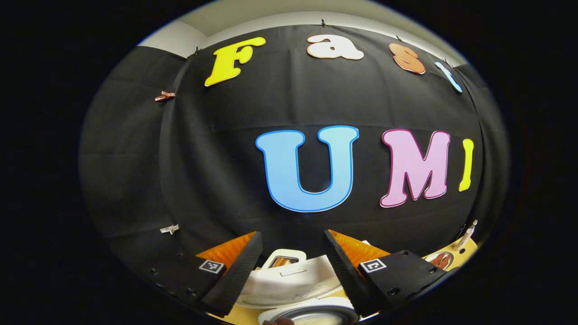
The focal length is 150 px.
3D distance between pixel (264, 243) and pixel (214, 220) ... 24 cm
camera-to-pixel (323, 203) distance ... 43 cm
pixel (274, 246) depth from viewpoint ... 47 cm
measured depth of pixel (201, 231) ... 51 cm
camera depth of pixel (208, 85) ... 49 cm
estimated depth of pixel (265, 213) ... 47 cm
